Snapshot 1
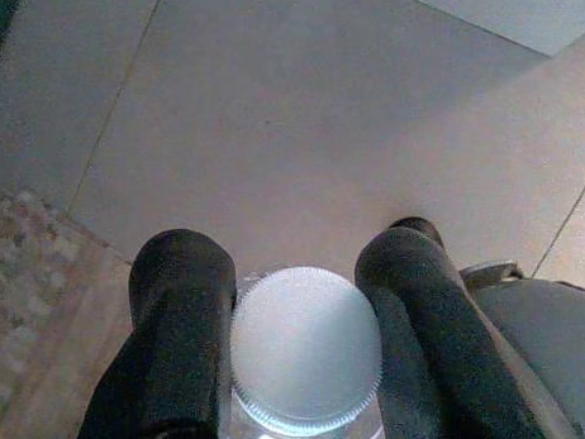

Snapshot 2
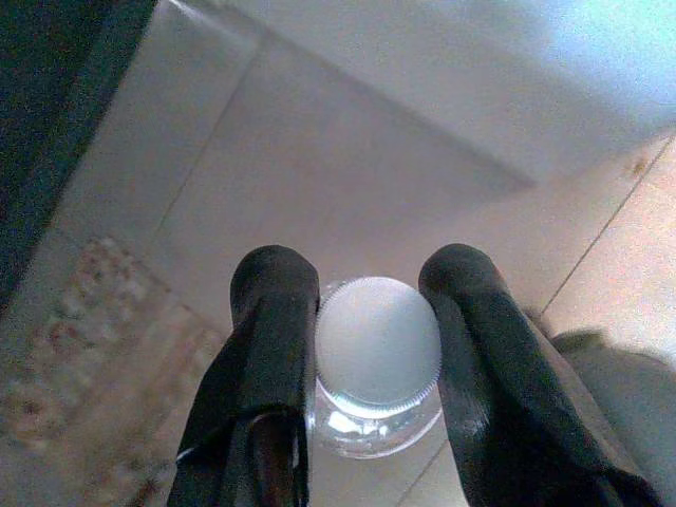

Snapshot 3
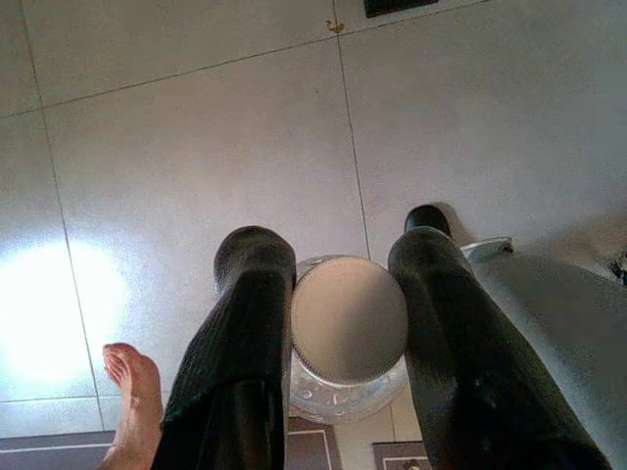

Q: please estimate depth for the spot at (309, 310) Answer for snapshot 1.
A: The depth is 88 millimetres.
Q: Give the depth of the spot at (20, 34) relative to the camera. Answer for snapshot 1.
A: It's roughly 709 millimetres from the lens.
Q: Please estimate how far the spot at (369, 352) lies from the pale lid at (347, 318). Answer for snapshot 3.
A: Roughly 8 millimetres in a straight line.
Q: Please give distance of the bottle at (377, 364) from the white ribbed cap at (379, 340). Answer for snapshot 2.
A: Just about 5 millimetres.
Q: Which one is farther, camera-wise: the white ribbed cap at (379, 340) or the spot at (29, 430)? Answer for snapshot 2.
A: Farther: the spot at (29, 430)
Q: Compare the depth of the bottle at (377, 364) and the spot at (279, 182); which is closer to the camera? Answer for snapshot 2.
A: The bottle at (377, 364) is the nearer one.
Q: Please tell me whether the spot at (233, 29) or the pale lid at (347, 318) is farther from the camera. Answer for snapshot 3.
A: The more distant is the spot at (233, 29).
